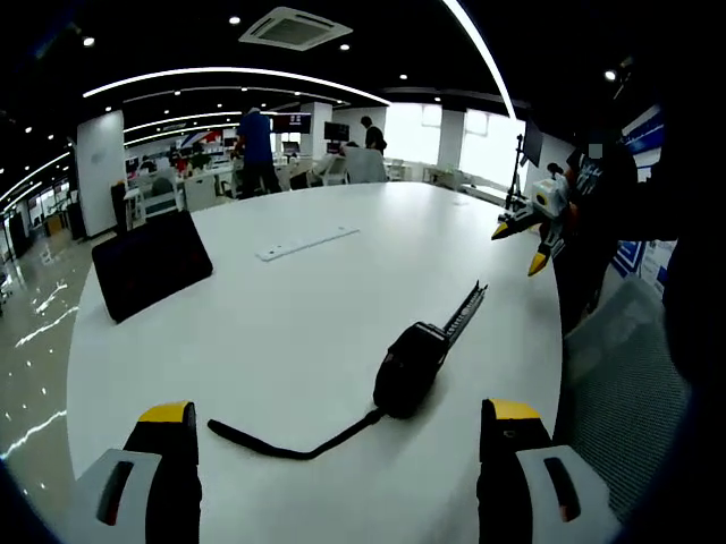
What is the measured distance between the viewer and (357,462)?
0.577ft

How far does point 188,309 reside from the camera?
0.325 m

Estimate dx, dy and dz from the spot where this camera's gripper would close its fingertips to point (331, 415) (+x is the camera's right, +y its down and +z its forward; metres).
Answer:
(-0.022, 0.071, 0.102)

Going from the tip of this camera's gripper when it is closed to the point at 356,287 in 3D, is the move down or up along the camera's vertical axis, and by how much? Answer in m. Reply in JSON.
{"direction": "up", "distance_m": 0.058}

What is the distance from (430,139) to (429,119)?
554 mm

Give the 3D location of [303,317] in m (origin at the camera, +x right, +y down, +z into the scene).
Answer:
(-0.068, 0.045, 0.340)

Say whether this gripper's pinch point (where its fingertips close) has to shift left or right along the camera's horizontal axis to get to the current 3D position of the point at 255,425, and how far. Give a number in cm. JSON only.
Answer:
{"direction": "left", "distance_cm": 9.7}

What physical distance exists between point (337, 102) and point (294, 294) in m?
7.149

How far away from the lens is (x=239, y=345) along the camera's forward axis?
282mm

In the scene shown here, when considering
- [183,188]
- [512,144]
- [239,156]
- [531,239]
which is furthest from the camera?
[512,144]

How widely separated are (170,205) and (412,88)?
5413 millimetres

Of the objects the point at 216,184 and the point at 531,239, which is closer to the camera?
the point at 531,239

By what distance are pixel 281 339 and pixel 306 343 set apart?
0.034 meters

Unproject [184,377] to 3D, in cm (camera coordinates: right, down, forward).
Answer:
(-19.8, 10.9, 22.3)

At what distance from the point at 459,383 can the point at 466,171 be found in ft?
18.701

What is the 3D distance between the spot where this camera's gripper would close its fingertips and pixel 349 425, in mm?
122

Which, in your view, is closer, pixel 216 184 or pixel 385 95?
pixel 216 184

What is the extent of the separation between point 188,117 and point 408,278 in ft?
22.626

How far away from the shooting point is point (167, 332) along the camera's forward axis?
0.276 m

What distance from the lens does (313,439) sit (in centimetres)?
19.3

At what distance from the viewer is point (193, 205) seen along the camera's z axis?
2.372m

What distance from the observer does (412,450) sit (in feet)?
0.615

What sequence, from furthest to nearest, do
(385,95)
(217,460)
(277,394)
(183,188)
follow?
(385,95) → (183,188) → (277,394) → (217,460)

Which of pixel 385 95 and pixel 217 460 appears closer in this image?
pixel 217 460

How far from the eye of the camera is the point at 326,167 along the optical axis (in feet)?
9.142

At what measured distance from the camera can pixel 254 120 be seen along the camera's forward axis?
83.77 inches

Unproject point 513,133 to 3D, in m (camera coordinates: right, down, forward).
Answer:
(3.481, -3.292, 3.489)
